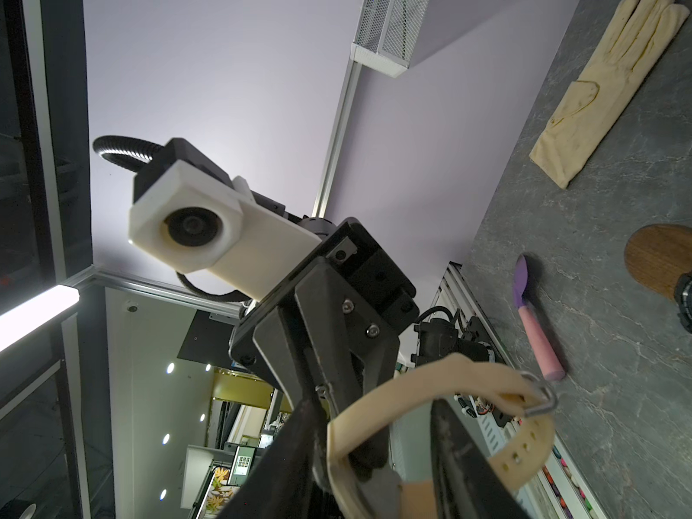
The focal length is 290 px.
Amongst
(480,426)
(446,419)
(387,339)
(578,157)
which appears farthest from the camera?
(480,426)

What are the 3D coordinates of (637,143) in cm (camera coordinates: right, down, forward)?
(36.2, -13.4, 32.7)

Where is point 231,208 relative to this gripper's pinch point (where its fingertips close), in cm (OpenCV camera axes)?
(-5.7, -6.9, 3.2)

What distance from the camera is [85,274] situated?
78.4 centimetres

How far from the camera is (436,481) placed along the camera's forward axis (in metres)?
0.081

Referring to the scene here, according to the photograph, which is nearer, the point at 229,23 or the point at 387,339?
the point at 387,339

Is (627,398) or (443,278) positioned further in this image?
(443,278)

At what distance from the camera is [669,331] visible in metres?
0.256

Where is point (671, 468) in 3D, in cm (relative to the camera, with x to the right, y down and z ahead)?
(28.6, 17.2, 23.6)

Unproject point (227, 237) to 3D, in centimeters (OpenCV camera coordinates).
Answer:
(-5.1, -0.9, 13.2)

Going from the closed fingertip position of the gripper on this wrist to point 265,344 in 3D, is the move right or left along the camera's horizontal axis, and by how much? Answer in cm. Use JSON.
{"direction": "left", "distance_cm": 4.6}

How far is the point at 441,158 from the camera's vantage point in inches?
25.86

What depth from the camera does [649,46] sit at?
328mm

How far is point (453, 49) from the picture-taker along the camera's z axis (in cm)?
57.9

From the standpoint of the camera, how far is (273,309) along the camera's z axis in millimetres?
156

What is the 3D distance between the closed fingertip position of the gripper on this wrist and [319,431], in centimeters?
1.9

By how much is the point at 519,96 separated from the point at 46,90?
2216mm

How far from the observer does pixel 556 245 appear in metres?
0.418

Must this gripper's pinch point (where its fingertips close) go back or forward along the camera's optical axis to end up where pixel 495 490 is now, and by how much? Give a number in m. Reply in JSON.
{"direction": "back", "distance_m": 0.035}

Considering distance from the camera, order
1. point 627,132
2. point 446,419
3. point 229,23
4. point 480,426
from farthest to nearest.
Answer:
point 229,23 > point 480,426 > point 627,132 > point 446,419

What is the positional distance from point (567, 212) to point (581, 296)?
12.8 cm

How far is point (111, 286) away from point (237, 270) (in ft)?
2.805

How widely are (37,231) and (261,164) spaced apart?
6.529 ft

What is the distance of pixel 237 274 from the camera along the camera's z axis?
0.546 feet

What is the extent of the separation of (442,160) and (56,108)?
2317mm

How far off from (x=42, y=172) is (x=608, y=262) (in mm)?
2453

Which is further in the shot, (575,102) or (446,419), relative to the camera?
(575,102)
